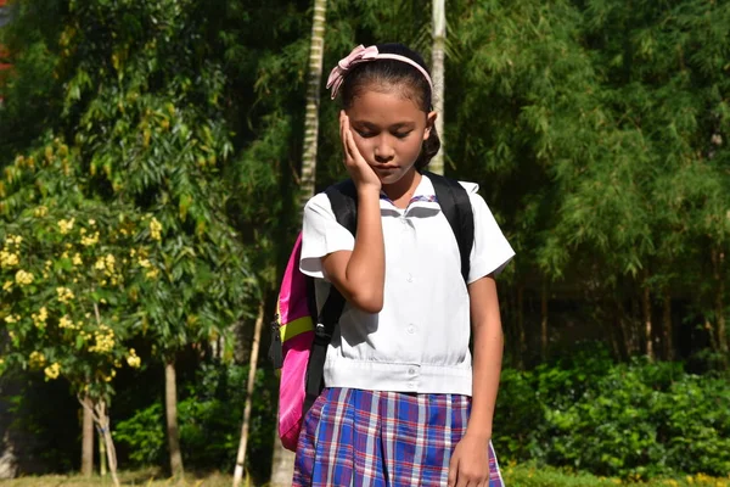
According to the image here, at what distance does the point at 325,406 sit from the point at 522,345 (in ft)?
41.5

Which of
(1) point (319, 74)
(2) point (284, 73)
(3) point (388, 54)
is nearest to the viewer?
(3) point (388, 54)

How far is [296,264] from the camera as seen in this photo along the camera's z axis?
386cm

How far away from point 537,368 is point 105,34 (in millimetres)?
4461

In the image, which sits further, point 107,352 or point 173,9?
point 173,9

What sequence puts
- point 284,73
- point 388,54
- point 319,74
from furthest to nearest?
point 284,73 > point 319,74 > point 388,54

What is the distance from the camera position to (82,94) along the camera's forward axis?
1588 centimetres

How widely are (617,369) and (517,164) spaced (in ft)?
5.77

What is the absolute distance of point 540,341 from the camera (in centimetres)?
1684

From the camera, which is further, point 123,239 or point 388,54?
point 123,239

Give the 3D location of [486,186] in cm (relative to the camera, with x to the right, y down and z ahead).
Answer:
(94, -44, 1464)

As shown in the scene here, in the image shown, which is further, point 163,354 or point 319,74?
point 163,354

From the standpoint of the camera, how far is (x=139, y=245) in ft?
47.1

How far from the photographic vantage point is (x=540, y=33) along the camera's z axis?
13541 mm

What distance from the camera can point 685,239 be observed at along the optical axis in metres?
13.4

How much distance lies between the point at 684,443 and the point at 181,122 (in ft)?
15.9

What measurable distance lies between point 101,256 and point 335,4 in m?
2.75

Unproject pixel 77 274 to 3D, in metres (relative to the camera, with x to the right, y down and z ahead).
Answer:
(-1.98, 0.21, 12.90)

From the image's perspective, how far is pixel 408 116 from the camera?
11.8ft

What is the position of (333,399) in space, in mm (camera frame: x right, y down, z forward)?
(-60, 301, 3620)

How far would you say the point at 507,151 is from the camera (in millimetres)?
13637

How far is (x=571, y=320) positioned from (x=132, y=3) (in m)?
5.07

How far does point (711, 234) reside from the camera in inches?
511
